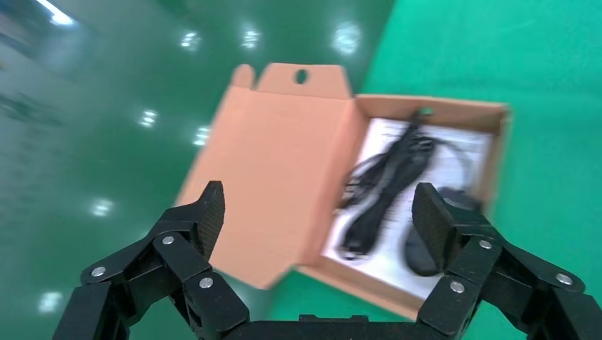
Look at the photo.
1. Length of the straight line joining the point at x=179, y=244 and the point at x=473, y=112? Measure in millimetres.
350 mm
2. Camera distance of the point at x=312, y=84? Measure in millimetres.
449 mm
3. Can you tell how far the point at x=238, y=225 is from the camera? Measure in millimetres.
436 mm
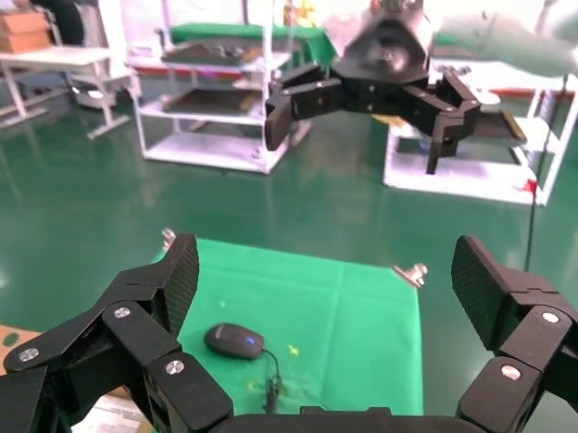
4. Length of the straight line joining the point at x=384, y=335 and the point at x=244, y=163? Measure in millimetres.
1916 mm
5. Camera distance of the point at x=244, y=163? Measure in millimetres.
2473 mm
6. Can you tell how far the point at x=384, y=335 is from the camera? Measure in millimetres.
683 mm
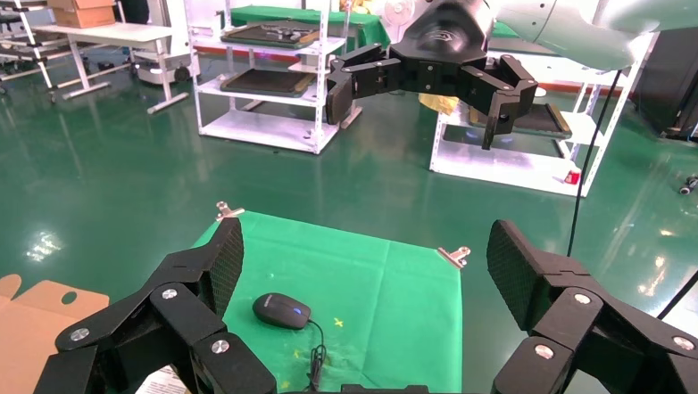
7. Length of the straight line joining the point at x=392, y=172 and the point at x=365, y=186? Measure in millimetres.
257 mm
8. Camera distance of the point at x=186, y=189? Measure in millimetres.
2172 mm
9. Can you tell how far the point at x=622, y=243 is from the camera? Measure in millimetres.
1878 mm
